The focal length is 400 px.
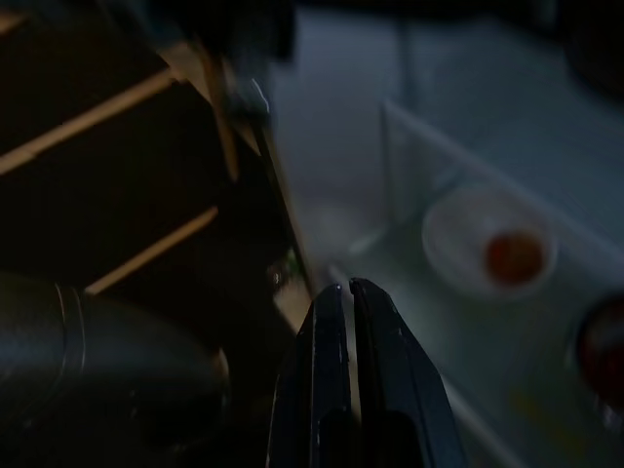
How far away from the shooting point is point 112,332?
30.4 centimetres

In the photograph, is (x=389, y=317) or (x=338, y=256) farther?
(x=338, y=256)

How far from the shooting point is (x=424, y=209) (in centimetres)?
49.0

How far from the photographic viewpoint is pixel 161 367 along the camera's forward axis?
349 millimetres

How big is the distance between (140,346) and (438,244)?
33.3 centimetres

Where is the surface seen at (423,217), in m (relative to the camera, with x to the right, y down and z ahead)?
(0.137, -0.014, 0.487)

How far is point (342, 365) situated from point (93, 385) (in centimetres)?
28.8

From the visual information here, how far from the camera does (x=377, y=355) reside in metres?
0.07

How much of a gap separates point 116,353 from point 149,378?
0.05 m

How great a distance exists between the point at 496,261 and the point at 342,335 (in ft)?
1.35

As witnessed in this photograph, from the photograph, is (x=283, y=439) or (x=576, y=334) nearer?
(x=283, y=439)

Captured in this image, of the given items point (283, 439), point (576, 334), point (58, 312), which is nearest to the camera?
point (283, 439)

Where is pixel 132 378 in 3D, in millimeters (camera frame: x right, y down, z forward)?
(-150, 124, 327)

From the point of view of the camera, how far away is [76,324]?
0.895ft

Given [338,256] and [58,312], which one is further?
[338,256]

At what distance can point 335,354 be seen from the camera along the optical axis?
7.9cm

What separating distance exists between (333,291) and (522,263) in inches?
15.80

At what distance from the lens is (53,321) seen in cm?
25.5

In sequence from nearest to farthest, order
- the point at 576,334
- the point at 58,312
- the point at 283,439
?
the point at 283,439, the point at 58,312, the point at 576,334

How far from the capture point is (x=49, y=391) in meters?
0.26

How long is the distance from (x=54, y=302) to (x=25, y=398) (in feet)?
0.20

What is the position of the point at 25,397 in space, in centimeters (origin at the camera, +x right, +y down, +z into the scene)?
(-17.9, 10.5, 24.7)

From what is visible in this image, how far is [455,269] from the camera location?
452 mm
